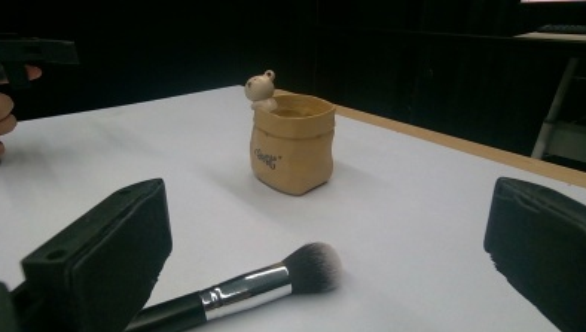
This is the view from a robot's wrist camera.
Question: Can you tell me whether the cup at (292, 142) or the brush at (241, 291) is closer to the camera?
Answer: The brush

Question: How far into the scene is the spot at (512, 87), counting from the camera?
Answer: About 178.7 centimetres

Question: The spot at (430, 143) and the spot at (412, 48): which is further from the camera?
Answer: The spot at (412, 48)

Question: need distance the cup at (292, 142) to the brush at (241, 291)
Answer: About 13.7 centimetres

